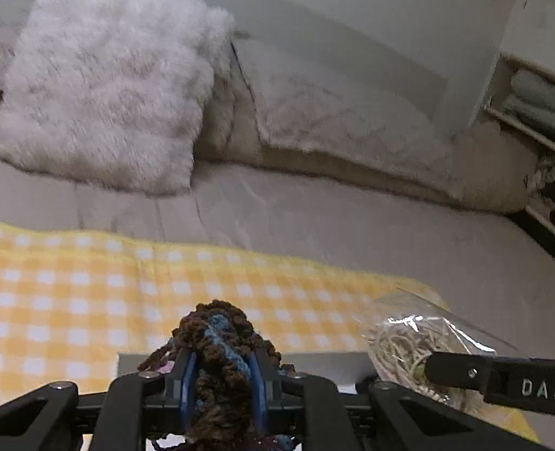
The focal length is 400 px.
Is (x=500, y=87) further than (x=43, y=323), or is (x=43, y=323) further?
(x=500, y=87)

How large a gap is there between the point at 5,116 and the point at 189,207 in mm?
351

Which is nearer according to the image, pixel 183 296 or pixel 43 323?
pixel 43 323

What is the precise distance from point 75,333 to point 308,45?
3.629 feet

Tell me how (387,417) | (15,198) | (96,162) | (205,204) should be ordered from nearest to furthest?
(387,417), (15,198), (96,162), (205,204)

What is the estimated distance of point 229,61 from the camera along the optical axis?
93.6cm

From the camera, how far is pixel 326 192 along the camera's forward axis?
35.71 inches

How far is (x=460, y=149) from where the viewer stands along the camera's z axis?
1351 mm

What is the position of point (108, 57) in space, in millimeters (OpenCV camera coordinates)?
(-254, -269, 551)

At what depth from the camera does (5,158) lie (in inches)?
21.41

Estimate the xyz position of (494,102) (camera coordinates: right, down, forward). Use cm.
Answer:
(95.1, -54.4, 151.3)

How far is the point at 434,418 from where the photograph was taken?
0.08m

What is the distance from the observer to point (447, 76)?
4.659 ft

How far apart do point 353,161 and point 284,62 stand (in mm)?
303

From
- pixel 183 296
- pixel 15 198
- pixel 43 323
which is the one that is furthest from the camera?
pixel 15 198

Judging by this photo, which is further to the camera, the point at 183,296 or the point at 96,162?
the point at 96,162

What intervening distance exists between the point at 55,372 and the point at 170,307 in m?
0.15

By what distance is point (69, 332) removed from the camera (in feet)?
1.09

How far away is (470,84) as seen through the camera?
4.863ft

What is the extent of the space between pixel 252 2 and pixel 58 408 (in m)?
1.18

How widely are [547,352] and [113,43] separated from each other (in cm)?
96.6

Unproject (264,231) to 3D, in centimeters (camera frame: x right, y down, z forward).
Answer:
(-2.1, 0.9, 64.4)

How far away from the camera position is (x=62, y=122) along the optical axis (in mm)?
541
